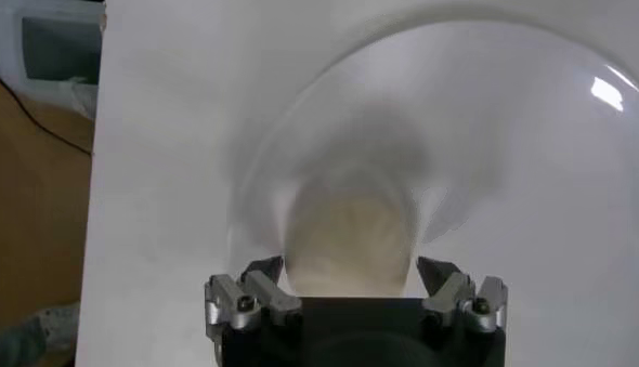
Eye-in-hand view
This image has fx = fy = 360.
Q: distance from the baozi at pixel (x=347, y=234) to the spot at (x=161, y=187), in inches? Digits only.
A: 5.1
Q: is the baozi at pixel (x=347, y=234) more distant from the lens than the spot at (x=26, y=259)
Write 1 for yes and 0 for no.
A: 0
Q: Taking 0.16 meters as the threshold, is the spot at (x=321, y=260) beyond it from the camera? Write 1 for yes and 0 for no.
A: 1
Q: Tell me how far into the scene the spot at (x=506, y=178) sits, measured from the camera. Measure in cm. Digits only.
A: 23.6
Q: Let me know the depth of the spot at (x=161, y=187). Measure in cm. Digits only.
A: 24.6
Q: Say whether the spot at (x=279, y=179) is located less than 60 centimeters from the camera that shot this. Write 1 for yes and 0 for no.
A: 1
